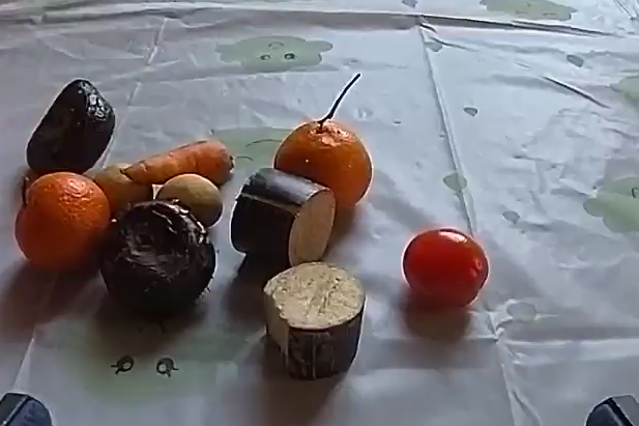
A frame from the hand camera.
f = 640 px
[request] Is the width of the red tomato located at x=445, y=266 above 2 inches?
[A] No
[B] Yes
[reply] A
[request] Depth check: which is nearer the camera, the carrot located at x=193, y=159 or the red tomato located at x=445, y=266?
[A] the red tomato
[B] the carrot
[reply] A
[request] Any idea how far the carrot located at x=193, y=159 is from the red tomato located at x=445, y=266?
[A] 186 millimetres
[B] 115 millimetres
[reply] B
